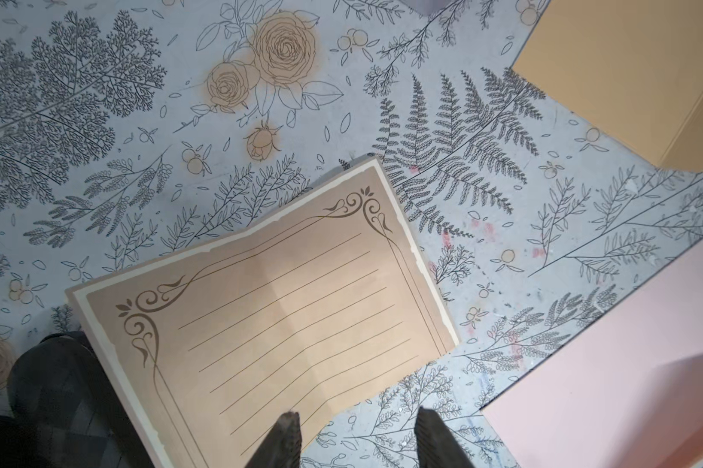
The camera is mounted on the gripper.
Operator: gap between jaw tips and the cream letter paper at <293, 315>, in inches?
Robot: 4.2 in in a straight line.
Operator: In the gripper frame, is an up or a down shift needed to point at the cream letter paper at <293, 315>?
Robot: The gripper should go down.
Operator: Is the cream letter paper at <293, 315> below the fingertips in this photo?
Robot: No.
